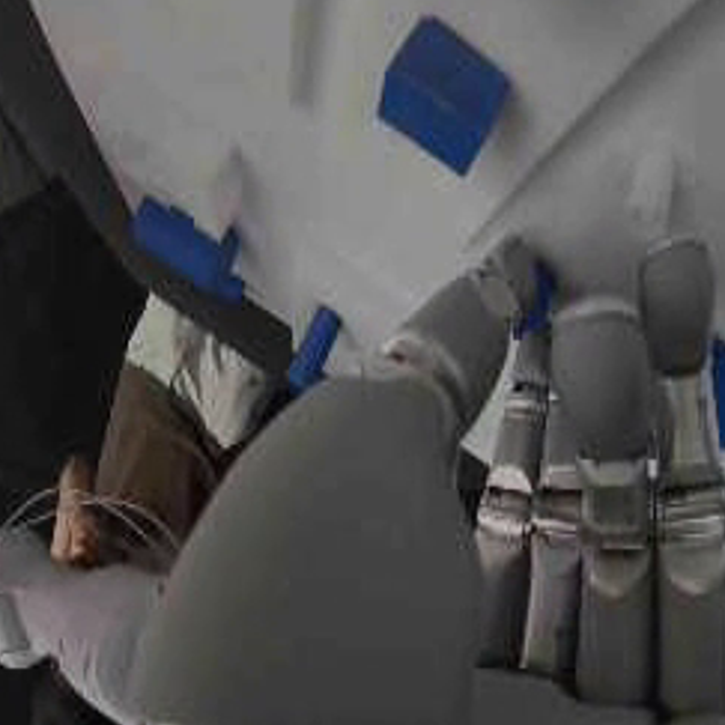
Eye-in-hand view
[request] The point at column 210, row 40: how much farther than the point at column 529, row 90 (inches)? Format: JSON
[reply] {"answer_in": 1.4}
[request] Estimate the camera's range to the point at column 532, row 138. Report lengths in inches. Format: JSON
[reply] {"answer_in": 3.2}
[request] Between the point at column 377, row 252 and the point at column 267, row 249, which is at greater depth? Format: JSON
[reply] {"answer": "point at column 267, row 249"}
[request] Compute the depth of the point at column 323, row 105 in camera coordinates. Report lengths in inches. Format: JSON
[reply] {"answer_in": 4.5}
[request] Depth reading at the point at column 547, row 79 (inches)? Format: JSON
[reply] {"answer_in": 2.7}
[request] Compute the norm of the vector from the point at column 532, row 138 to the point at column 377, row 252. Report lengths in inches. Format: JSON
[reply] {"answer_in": 3.5}
